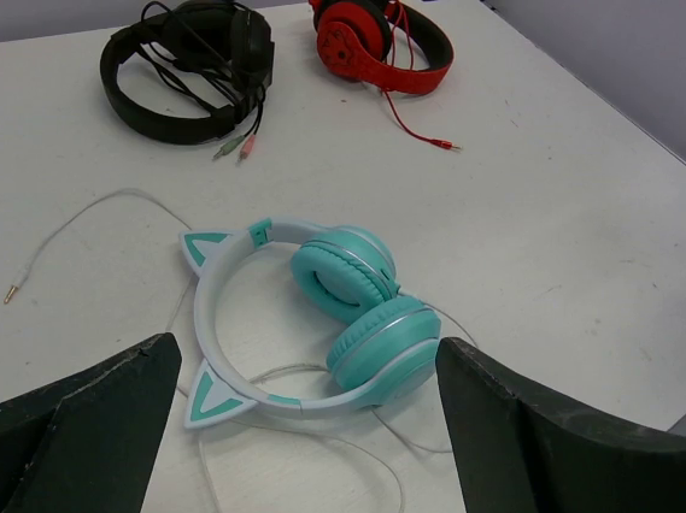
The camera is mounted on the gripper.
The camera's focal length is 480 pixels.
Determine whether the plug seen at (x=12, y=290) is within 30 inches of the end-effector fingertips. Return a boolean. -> true
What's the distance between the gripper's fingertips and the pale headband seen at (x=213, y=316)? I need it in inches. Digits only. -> 9.7
